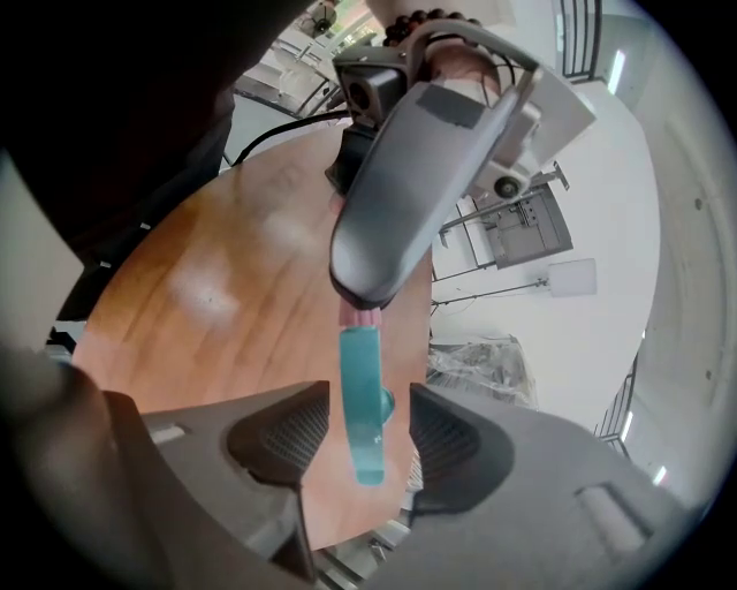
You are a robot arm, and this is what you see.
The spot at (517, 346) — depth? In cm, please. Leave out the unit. 58.1
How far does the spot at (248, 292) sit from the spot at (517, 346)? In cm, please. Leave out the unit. 88.0
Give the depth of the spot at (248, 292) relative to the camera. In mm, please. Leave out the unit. 177
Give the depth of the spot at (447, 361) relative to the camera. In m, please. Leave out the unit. 0.651
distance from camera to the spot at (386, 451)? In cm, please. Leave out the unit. 27.5
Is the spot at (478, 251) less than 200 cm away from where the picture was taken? yes
